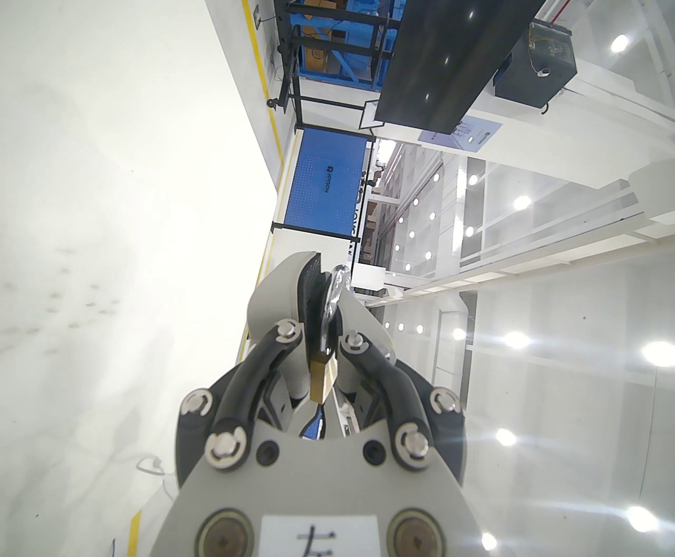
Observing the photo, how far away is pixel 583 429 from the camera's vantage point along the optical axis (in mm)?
3648

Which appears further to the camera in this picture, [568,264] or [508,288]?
[508,288]

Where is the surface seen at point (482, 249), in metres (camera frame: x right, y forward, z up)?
(3.330, 5.351, 0.616)

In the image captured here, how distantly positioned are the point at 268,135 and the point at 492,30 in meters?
1.946

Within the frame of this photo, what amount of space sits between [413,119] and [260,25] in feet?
5.144

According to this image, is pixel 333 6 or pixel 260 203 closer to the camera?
pixel 260 203

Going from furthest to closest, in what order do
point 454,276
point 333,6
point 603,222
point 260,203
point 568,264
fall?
point 454,276 → point 568,264 → point 603,222 → point 333,6 → point 260,203

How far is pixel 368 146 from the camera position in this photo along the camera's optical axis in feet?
11.258

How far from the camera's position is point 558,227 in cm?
418.7

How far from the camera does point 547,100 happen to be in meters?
2.610

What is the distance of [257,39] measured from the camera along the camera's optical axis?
1.732m

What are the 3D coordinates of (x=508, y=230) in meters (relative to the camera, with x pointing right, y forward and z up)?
(3.585, 4.906, 0.958)

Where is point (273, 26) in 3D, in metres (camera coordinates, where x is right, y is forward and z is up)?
(-0.446, 1.931, 2.055)

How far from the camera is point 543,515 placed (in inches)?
148.62

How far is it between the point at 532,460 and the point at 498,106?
18.727ft

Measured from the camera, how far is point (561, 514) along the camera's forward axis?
11.636 feet

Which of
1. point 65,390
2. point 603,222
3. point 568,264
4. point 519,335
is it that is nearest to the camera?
point 65,390

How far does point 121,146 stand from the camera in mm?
179

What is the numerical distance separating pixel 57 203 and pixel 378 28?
251.6 cm

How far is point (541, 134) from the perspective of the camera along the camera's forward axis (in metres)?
2.850

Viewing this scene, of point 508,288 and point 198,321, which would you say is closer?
point 198,321

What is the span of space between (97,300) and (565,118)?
14.440 ft

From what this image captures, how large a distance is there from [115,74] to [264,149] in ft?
8.500
